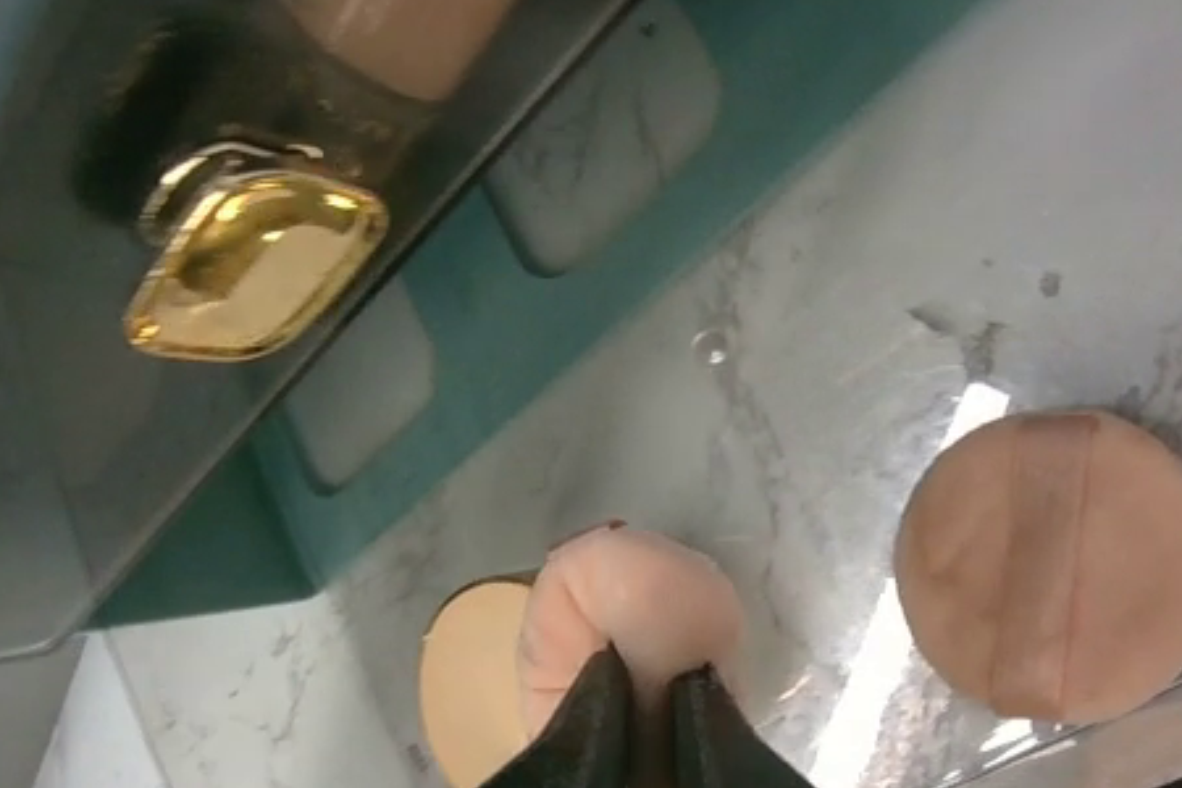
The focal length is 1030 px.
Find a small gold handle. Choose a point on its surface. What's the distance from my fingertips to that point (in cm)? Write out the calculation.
Where the fingertips would meet: at (651, 676), depth ~ 14.9 cm
Small gold handle: at (263, 235), depth ~ 13.5 cm
Ahead = object depth - fingertip depth = 13.5 - 14.9 = -1.4 cm
Right of the fingertips ~ -5.1 cm
Down from the fingertips ~ -6.0 cm
Total distance = sqrt(ahead**2 + right**2 + down**2) = sqrt((-1.4)**2 + (-5.1)**2 + (-6.0)**2) = 8.0 cm
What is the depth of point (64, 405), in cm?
17.5
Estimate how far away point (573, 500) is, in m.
0.271
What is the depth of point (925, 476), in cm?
19.9
